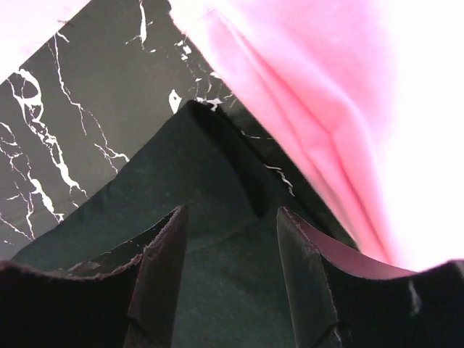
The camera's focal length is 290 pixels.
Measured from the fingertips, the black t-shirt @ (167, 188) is fifty millimetres away.
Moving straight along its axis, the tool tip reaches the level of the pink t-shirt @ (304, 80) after twenty-nine millimetres.
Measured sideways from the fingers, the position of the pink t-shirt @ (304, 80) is thirty-two millimetres to the right.
